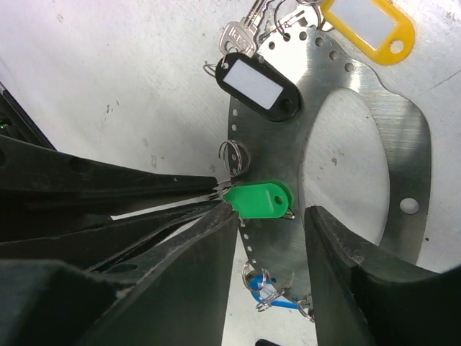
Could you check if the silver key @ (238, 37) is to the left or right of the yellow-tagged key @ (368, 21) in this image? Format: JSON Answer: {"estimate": "left"}
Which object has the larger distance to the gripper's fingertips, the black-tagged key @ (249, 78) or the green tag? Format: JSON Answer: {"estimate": "black-tagged key"}
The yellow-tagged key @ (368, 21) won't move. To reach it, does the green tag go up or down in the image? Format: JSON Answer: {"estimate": "up"}
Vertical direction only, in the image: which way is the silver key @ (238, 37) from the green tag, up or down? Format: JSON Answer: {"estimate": "up"}
